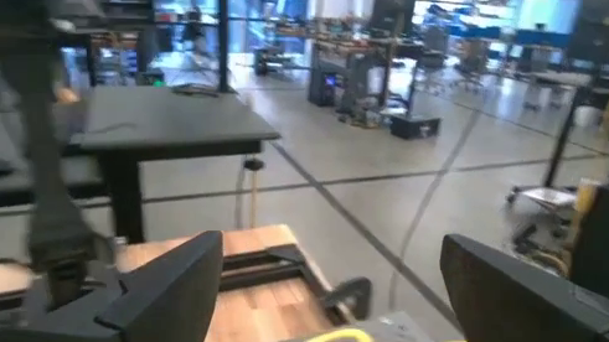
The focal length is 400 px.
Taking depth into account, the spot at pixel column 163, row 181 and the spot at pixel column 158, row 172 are 18 cm apart.
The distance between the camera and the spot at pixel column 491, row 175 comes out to 368 cm.
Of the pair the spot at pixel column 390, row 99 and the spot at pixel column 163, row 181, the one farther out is the spot at pixel column 390, row 99.
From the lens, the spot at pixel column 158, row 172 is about 322 cm away.
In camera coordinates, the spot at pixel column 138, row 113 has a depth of 109 cm.
